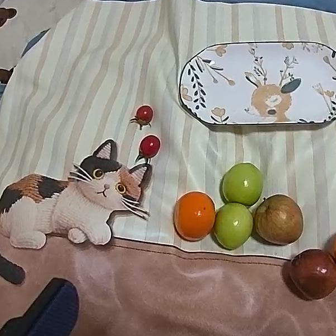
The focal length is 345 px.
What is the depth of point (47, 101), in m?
0.451
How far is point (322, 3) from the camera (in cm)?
52.4
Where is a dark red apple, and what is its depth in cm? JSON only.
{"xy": [314, 274], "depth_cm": 32.8}
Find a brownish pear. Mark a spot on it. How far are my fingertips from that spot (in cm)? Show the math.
Where the fingertips would meet: at (216, 268), depth ≈ 13.1 cm
Brownish pear: at (278, 219), depth ≈ 35.9 cm
Forward = object depth - fingertip depth = 35.9 - 13.1 = 22.8 cm
Right of the fingertips ≈ 6.5 cm
Down from the fingertips ≈ 0.8 cm
Distance = sqrt(forward^2 + right^2 + down^2) = sqrt(22.8^2 + 6.5^2 + 0.8^2) = 23.7 cm
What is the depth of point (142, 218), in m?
0.379
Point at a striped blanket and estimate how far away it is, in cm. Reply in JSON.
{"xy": [326, 28], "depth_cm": 49.0}
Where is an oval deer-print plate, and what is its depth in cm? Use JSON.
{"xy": [265, 83], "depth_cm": 45.7}
